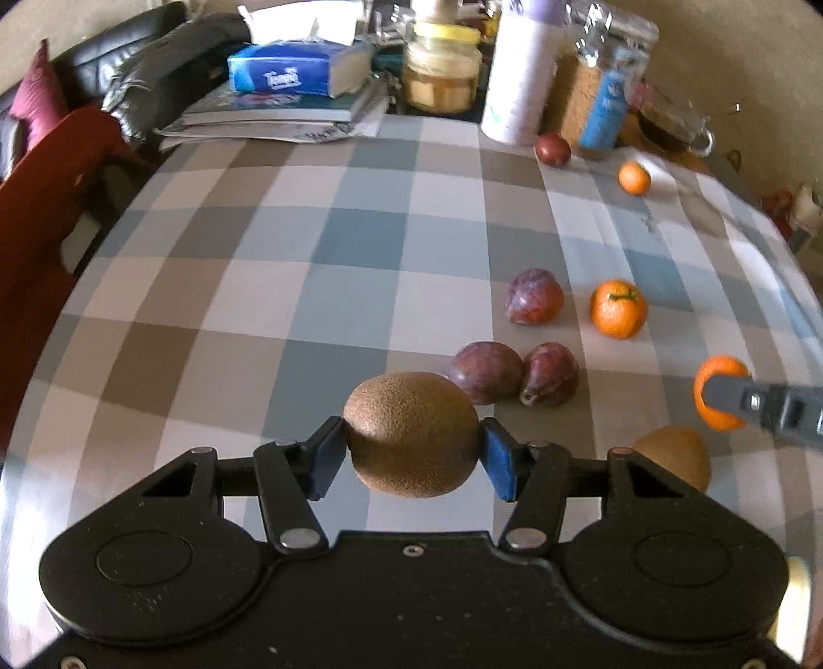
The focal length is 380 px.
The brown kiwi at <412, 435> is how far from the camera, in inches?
4.8
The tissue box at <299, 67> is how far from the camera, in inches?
14.0
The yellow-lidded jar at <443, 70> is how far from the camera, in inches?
14.2
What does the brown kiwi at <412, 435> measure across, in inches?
1.9
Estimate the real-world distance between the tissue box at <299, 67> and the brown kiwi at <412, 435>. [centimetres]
43.9
